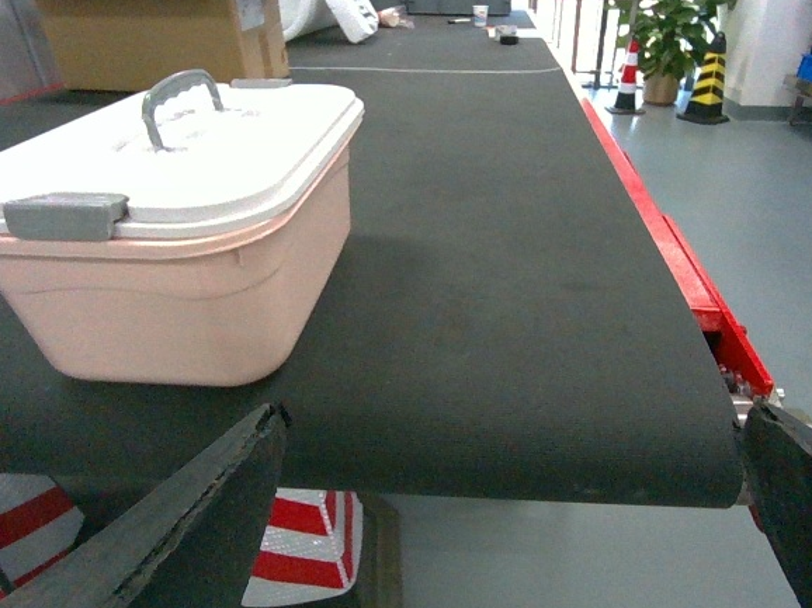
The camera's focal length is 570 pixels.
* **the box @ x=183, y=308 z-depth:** 37.0cm.
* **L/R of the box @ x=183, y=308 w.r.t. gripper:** Left.
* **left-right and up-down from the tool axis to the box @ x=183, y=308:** 19.5cm to the left / 12.4cm down.
